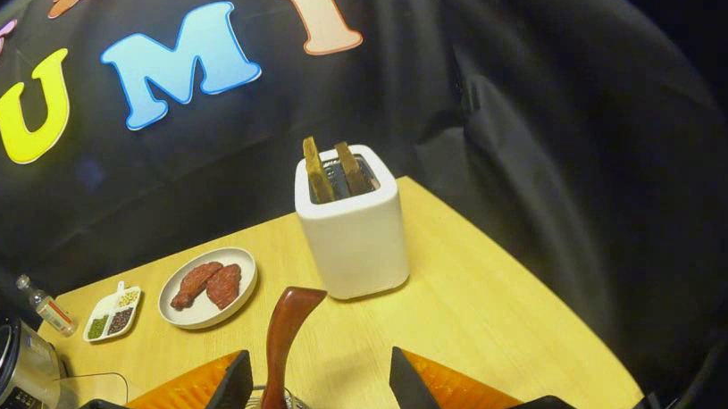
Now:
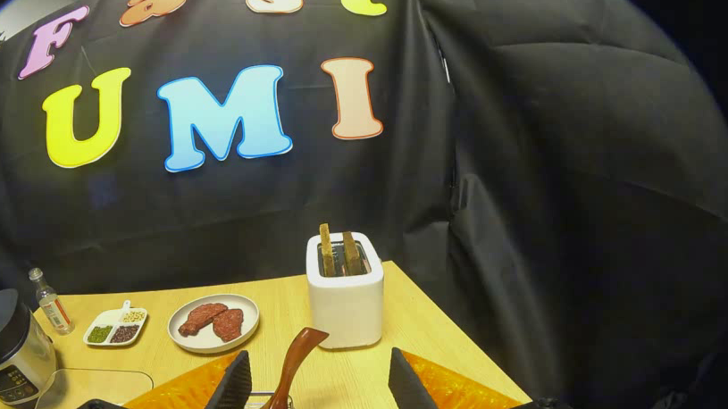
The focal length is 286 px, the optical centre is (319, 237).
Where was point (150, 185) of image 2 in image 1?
[117, 151]
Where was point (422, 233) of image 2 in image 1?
[435, 143]
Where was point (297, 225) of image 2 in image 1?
[286, 153]
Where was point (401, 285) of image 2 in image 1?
[423, 203]
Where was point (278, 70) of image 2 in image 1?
[227, 5]
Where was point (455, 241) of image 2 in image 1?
[474, 148]
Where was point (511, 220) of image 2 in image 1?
[534, 122]
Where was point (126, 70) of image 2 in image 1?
[63, 51]
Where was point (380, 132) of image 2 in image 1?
[360, 42]
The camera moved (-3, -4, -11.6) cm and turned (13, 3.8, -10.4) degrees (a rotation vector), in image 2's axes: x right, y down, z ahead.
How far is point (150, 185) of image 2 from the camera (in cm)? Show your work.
Match in image 1: (117, 151)
Lens distortion: too large to triangulate
Depth by eye ≈ 67.0 cm
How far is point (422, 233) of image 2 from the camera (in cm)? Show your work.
Match in image 1: (435, 143)
Lens distortion: too large to triangulate
Depth by eye ≈ 87.3 cm
